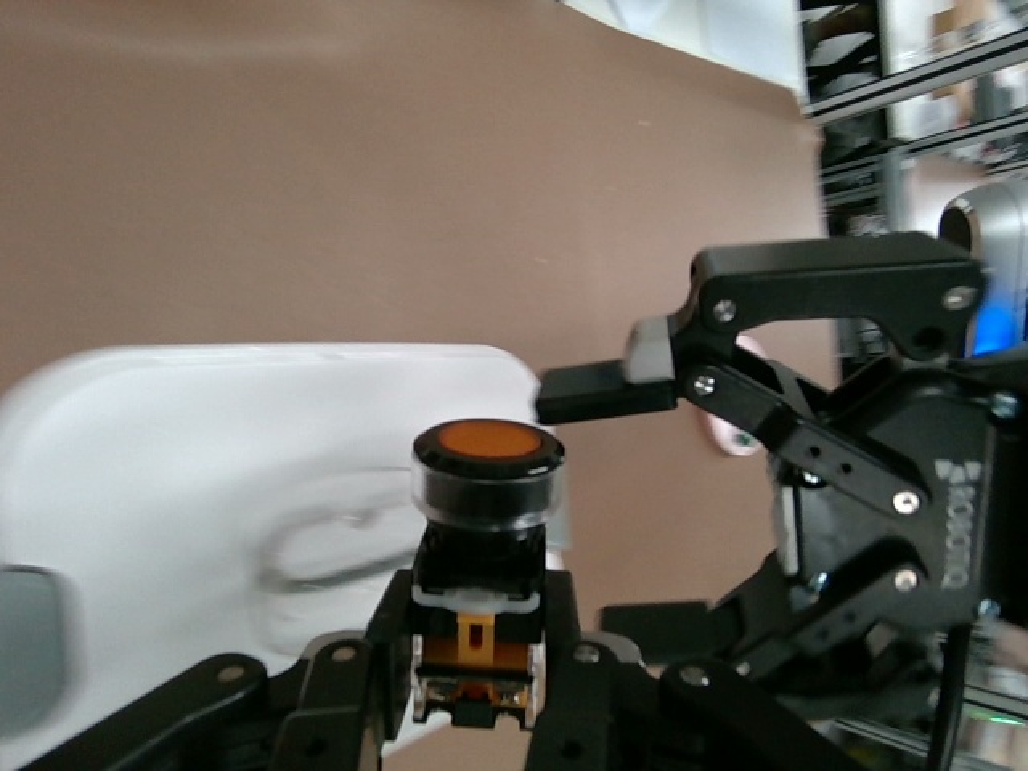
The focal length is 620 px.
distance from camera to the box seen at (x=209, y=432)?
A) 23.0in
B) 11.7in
B
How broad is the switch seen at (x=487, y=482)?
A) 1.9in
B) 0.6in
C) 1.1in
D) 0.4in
C
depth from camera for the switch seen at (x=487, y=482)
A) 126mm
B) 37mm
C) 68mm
A
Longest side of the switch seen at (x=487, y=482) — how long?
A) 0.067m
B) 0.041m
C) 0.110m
A
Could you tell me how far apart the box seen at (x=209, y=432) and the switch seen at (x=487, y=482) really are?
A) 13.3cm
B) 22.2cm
B
